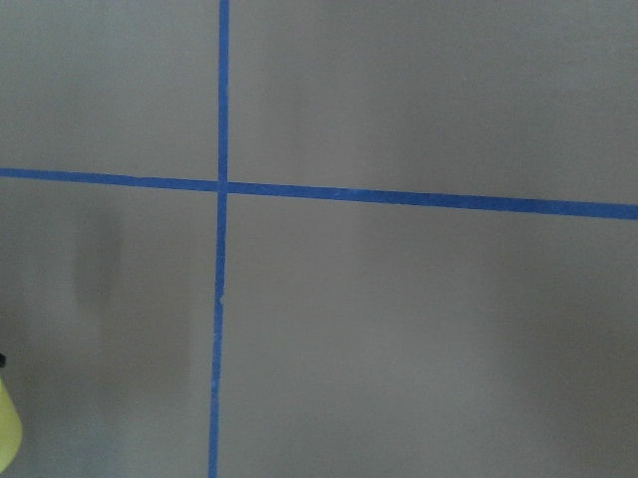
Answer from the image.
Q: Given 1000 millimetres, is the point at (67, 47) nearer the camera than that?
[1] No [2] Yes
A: 2
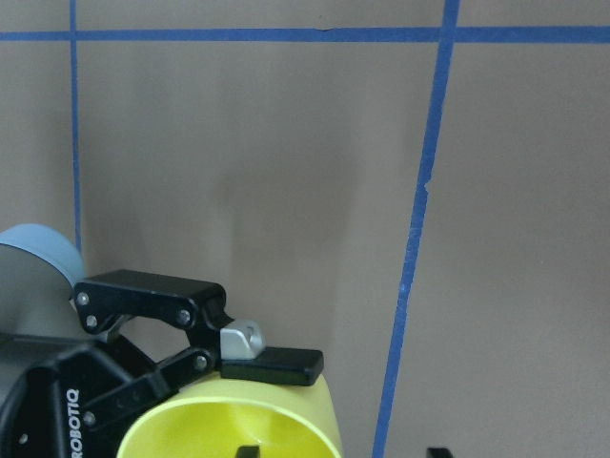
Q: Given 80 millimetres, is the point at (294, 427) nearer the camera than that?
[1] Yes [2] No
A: 2
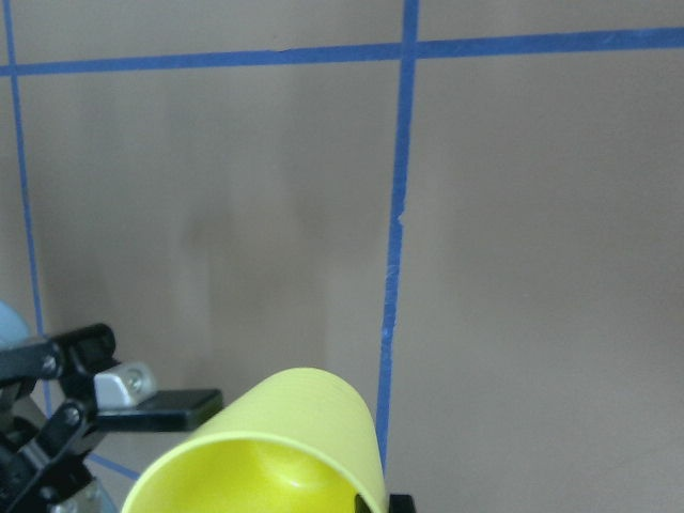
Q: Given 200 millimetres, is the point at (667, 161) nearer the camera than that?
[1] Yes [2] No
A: 2
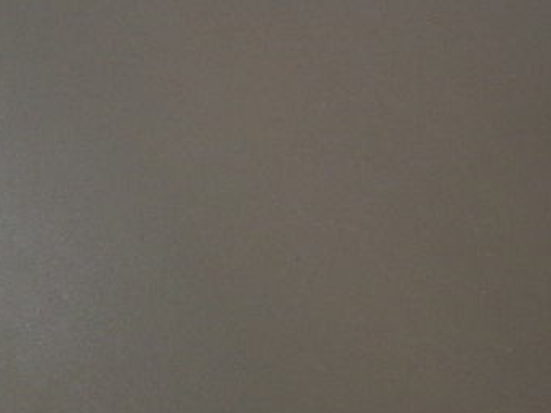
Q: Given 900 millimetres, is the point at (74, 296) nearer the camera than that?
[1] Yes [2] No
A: 1
